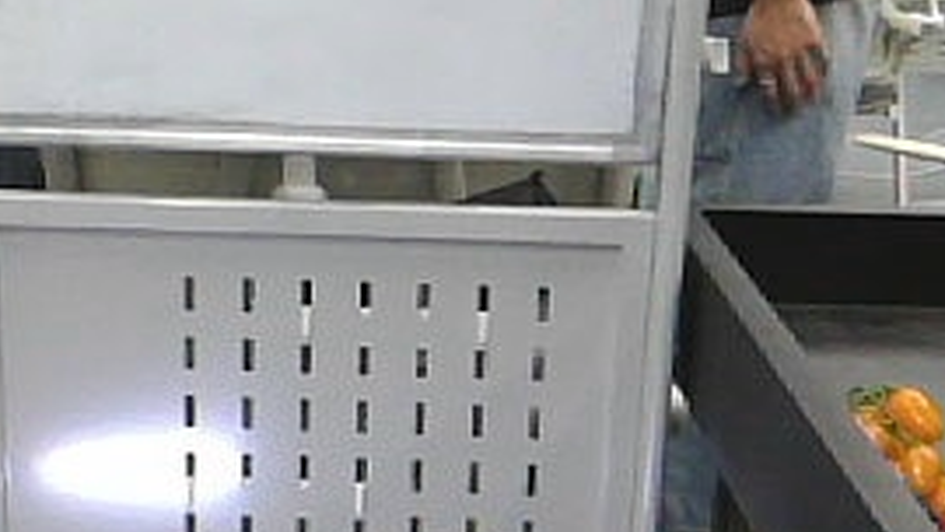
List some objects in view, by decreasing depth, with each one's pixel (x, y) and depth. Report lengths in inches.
1. orange tomato: [911, 411]; 37.4 in
2. orange tomato: [922, 467]; 35.5 in

